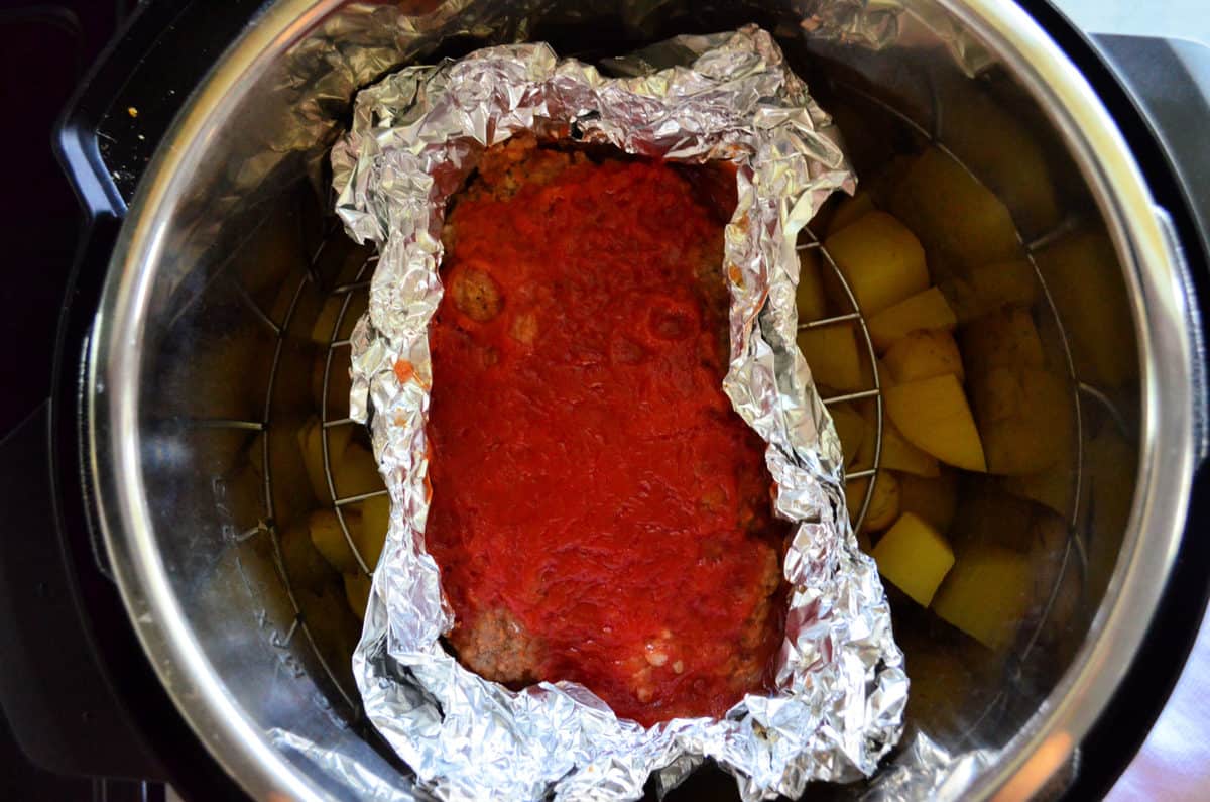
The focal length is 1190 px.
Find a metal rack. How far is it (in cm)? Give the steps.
Location: (812, 324)
Opposite edges: (267, 421), (1102, 396)
Size in the image = √((1102 − 267)² + (421 − 396)²) = 835 px
Real size ≈ 20.6 cm
Depth = focal length × real size / size in the image = 1190 × 20.6 / 835 = 29.4 cm
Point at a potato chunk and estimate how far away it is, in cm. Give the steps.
Location: (954, 215)
Opposite edges: (905, 173), (1006, 260)
Size in the image = √((1006 − 905)² + (260 − 173)²) = 133 px
Real size ≈ 3.1 cm
Depth = focal length × real size / size in the image = 1190 × 3.1 / 133 = 27.7 cm
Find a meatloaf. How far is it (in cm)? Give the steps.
Location: (595, 439)
Opposite edges: (552, 148), (639, 719)
Size in the image = √((639 − 552)² + (719 − 148)²) = 578 px
Real size ≈ 13.0 cm
Depth = focal length × real size / size in the image = 1190 × 13.0 / 578 = 26.8 cm
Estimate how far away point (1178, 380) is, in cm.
23.1
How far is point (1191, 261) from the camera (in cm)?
23.3
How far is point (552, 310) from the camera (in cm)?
26.8
